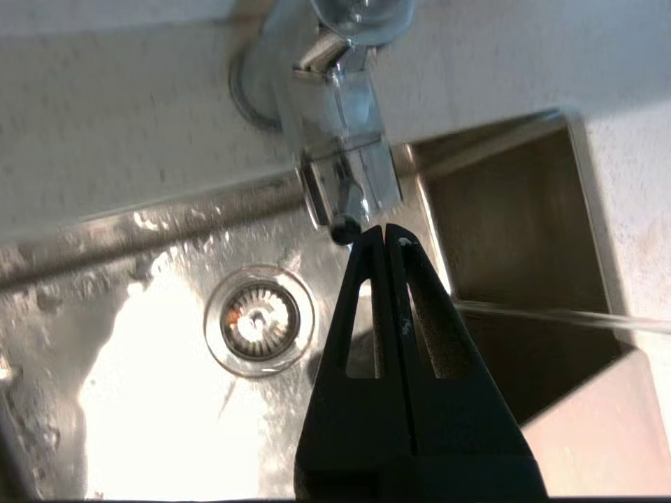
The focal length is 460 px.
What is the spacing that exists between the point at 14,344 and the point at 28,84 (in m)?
0.287

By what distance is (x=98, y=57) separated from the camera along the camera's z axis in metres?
0.237

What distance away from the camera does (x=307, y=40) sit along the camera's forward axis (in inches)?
6.88

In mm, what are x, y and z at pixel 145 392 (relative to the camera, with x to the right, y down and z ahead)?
(-188, 139, 451)

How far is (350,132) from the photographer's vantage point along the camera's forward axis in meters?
0.190

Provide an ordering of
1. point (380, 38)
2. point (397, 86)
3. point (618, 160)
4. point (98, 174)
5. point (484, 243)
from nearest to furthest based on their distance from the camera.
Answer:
point (380, 38) < point (98, 174) < point (397, 86) < point (618, 160) < point (484, 243)

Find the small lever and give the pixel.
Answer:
(344,229)

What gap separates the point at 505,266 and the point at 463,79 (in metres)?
0.228

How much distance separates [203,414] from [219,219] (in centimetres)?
20.3

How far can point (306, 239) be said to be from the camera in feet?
1.677

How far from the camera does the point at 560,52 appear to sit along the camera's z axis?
0.342 meters

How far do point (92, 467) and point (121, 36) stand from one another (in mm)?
391

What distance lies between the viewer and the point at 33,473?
1.362 ft

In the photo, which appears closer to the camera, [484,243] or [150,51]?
[150,51]

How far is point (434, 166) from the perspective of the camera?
1.695 ft

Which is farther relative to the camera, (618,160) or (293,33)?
(618,160)

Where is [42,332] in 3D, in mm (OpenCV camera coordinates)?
(-268, 75, 422)

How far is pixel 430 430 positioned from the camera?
0.074m
